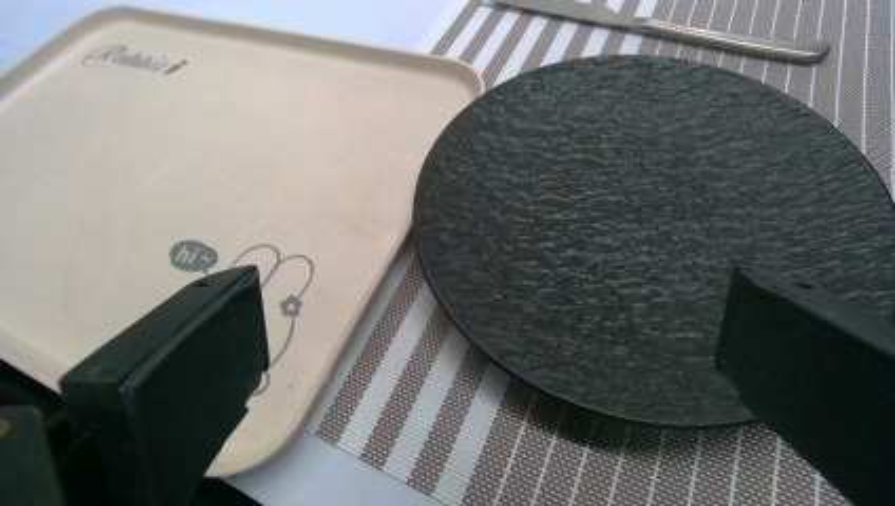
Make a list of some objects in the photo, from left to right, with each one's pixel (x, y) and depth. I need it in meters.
- beige tray: [144, 154], 0.305 m
- striped placemat: [410, 399], 0.201 m
- black round plate: [583, 224], 0.224 m
- silver knife: [809, 51], 0.281 m

